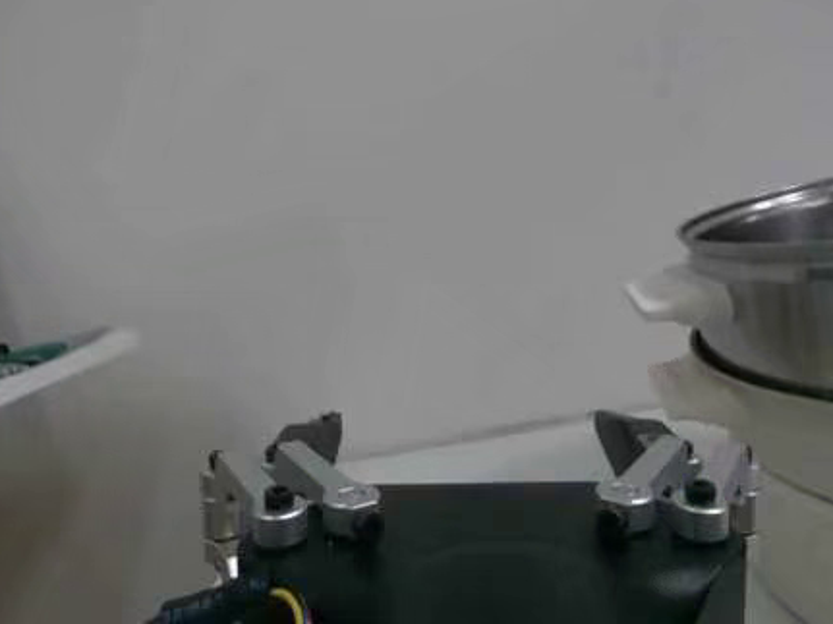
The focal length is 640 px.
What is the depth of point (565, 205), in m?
0.671
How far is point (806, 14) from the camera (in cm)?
60.9
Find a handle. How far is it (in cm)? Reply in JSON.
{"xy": [677, 296], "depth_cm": 34.6}
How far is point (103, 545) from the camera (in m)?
0.801
